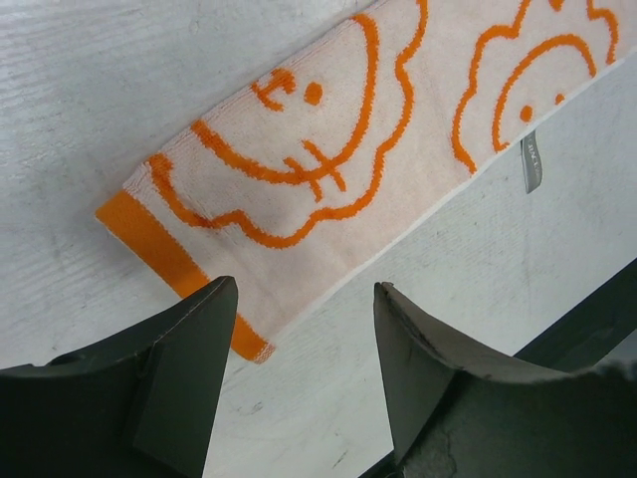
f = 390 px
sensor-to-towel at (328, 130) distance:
7.9 inches
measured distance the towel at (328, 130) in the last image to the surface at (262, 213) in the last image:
2.1 inches
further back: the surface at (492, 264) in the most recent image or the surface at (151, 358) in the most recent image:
The surface at (492, 264) in the most recent image
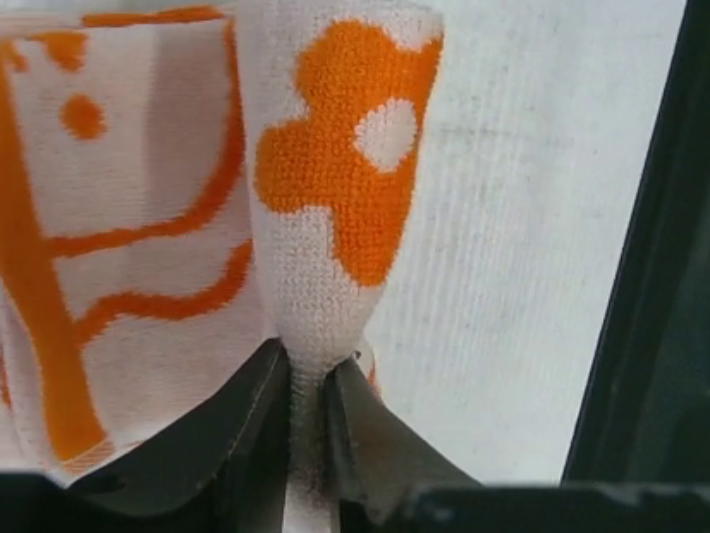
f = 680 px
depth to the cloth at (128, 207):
7.4 inches
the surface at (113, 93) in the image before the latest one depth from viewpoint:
5.9 inches
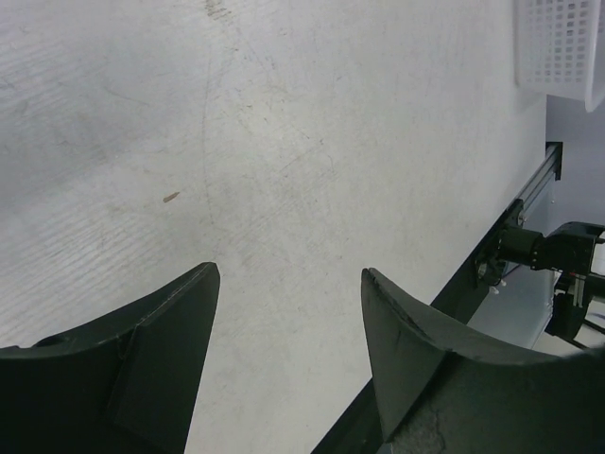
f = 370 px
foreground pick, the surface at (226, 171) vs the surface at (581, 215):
The surface at (226, 171)
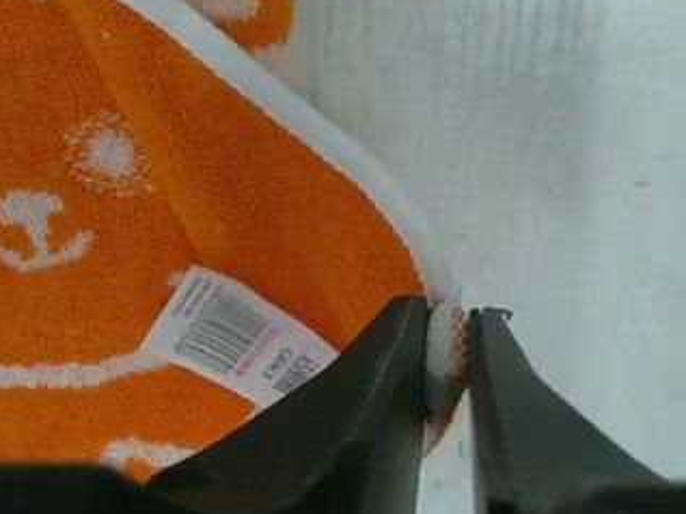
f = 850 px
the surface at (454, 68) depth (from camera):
7.0 inches
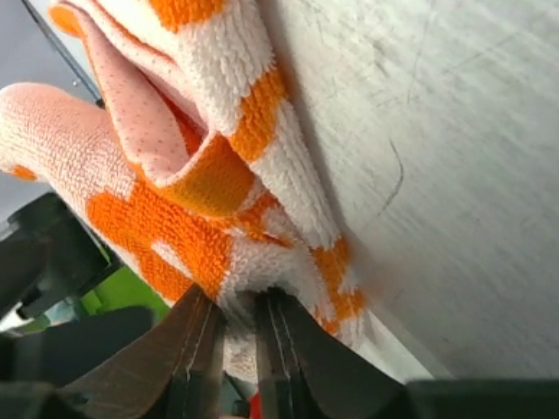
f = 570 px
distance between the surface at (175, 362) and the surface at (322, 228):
2.0 inches
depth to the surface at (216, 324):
4.8 inches
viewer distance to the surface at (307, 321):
4.2 inches
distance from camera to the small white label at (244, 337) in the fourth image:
7.4 inches
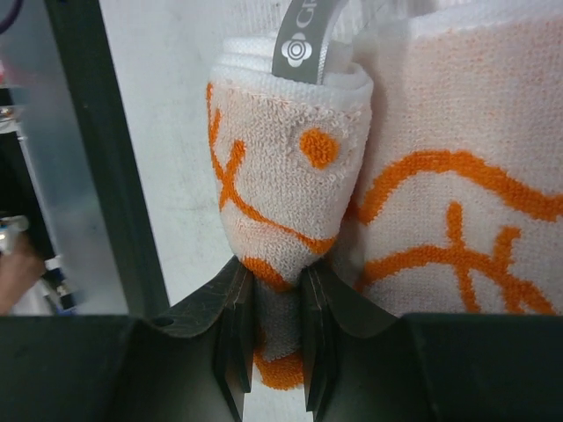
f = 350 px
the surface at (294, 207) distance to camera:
4.0 inches
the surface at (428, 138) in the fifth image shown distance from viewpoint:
2.8 inches
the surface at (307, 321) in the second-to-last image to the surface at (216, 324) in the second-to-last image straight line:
0.9 inches
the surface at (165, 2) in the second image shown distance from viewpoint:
7.3 inches
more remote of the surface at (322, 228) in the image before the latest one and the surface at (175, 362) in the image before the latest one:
The surface at (322, 228) in the image before the latest one
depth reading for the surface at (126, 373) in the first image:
2.6 inches
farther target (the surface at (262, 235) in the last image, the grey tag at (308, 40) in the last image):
The surface at (262, 235) in the last image
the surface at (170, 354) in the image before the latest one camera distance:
3.5 inches
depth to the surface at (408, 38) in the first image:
8.0 inches
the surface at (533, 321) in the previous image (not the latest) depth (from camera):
3.1 inches
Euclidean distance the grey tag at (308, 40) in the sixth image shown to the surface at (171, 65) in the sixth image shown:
5.8 inches
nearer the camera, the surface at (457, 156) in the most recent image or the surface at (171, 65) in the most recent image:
The surface at (457, 156) in the most recent image
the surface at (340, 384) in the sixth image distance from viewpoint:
2.3 inches
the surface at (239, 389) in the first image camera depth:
9.1 inches
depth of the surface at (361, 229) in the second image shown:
4.9 inches
